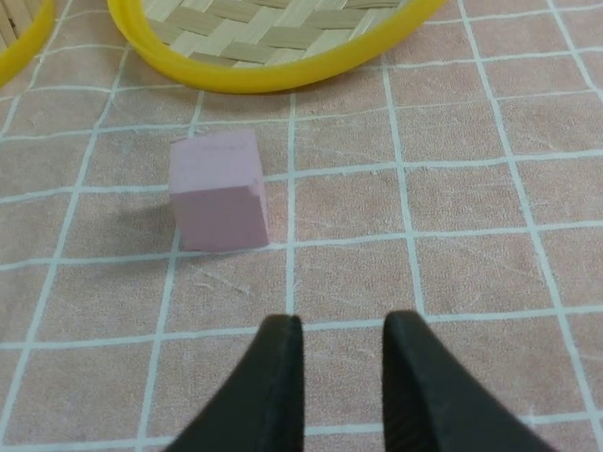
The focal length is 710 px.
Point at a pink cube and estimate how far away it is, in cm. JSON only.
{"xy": [219, 189], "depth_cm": 26.5}
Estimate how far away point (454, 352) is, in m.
0.245
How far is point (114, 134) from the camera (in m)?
0.351
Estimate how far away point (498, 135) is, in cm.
32.3
